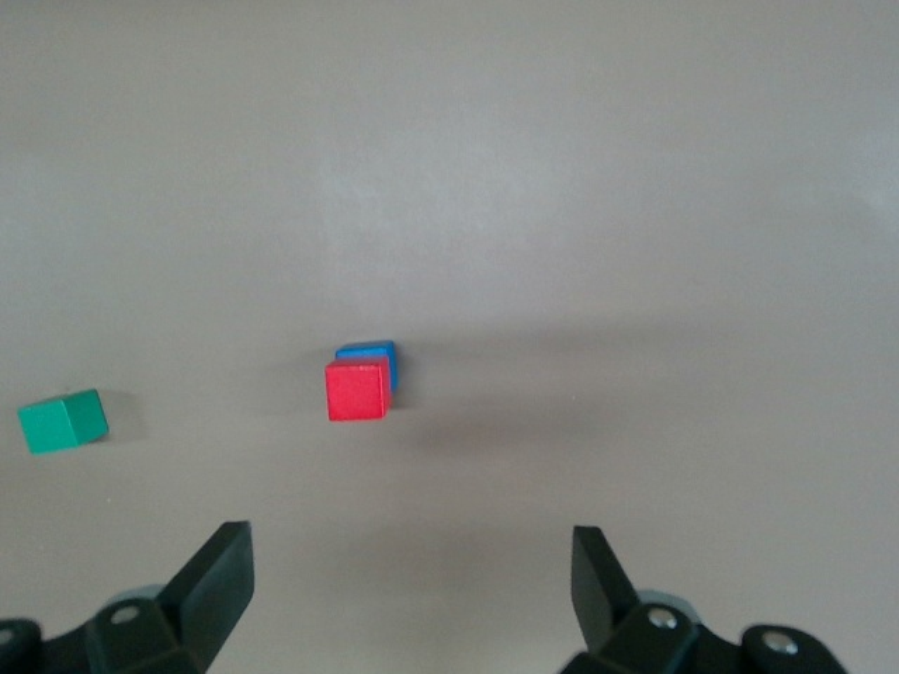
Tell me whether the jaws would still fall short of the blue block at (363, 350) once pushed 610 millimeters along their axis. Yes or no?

no

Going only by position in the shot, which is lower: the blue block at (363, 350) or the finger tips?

the finger tips

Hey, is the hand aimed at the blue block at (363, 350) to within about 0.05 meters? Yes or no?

no

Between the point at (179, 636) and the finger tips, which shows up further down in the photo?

the point at (179, 636)

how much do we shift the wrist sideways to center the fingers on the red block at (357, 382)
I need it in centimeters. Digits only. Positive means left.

6.9

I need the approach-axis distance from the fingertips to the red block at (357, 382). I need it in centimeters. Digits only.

30.8

